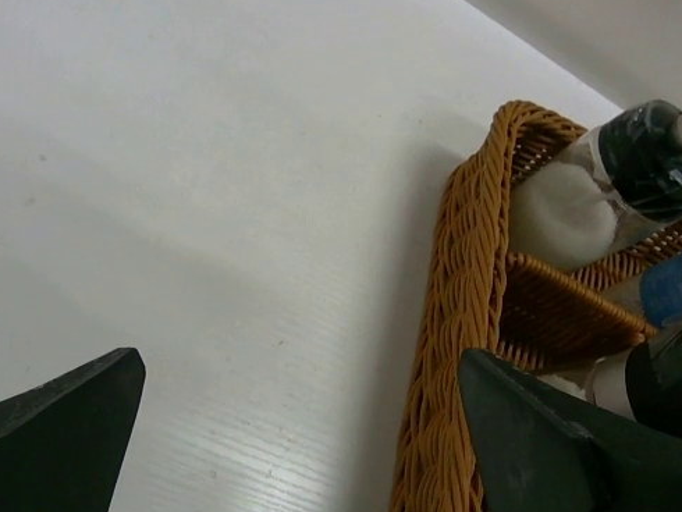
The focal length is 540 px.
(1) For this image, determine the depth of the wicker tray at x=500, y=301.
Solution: 9.8 in
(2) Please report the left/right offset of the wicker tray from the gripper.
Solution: Right by 3.5 in
